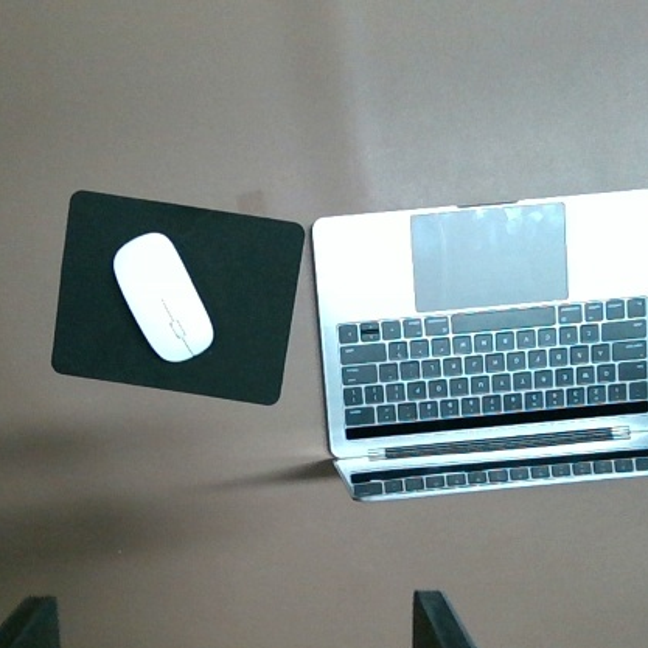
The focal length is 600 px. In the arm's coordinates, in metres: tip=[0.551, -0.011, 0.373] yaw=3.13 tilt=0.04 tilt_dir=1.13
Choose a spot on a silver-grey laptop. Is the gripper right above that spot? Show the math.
Silver-grey laptop: pixel (488, 249)
Going straight down, the gripper lands at: (272, 396)
Error right in the picture ≈ 0.189 m
Error up in the picture ≈ 0.125 m
Picture right, in the arm's axes = (cos(yaw), sin(yaw)) = (cos(3.13), sin(3.13)) = (-1.000, 0.012)
Picture up, in the arm's axes = (-sin(yaw), cos(yaw)) = (-0.012, -1.000)
Move = error right × picture right + error up × picture up = 0.189 × (-1.000, 0.012) + 0.125 × (-0.012, -1.000) = (-0.191, -0.123) m
Target = tip + move = (0.551, -0.011) + (-0.191, -0.123) = (0.360, -0.134) m
Length of the move = √((-0.191)² + (-0.123)²) = 0.227 m
Lined up (within 0.02 m)? 0.227 ≥ 0.02, so no
